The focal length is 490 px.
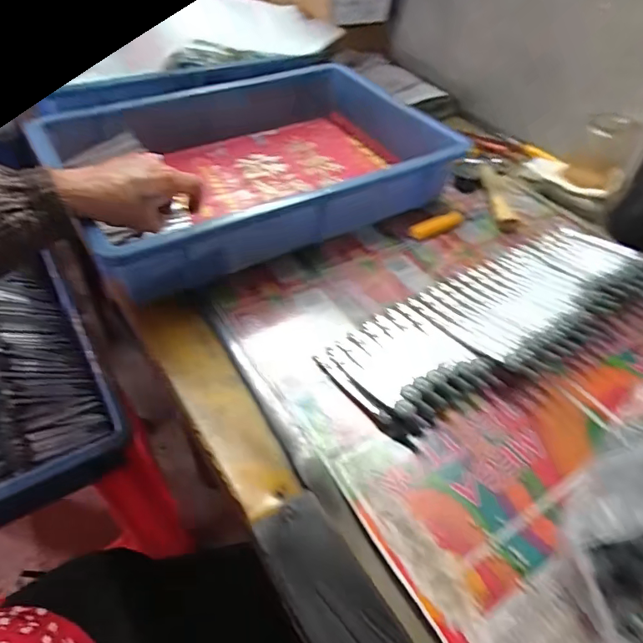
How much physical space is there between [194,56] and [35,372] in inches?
19.16

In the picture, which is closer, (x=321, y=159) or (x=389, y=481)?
(x=389, y=481)

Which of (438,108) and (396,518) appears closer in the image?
(396,518)

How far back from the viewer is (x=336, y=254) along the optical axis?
21.35 inches

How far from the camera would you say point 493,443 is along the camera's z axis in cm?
39.5

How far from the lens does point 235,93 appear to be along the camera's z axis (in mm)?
662

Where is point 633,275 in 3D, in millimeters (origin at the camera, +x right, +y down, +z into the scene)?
(323, -47, 507)

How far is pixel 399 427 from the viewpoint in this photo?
1.287 ft

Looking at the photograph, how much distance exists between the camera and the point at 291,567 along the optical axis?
0.32 m

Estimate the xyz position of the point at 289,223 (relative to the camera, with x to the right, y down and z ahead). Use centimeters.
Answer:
(-3.2, -9.8, 48.7)

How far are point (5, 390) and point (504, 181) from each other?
25.68 inches

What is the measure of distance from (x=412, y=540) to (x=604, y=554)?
124 mm

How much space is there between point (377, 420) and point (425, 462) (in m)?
0.05

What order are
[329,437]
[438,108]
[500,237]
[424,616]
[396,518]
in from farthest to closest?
[438,108]
[500,237]
[329,437]
[396,518]
[424,616]

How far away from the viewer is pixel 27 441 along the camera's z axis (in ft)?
1.59

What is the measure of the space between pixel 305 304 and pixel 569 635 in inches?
12.98

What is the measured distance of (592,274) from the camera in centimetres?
51.0

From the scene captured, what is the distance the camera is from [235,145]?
67.8 cm

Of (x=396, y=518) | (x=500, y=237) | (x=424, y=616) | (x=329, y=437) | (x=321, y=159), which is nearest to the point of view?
(x=424, y=616)

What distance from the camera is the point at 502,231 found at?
1.947 feet

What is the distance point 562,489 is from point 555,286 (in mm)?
220

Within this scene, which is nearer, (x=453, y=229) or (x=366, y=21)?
(x=453, y=229)

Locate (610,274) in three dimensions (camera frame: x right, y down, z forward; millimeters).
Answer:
(296, -48, 502)
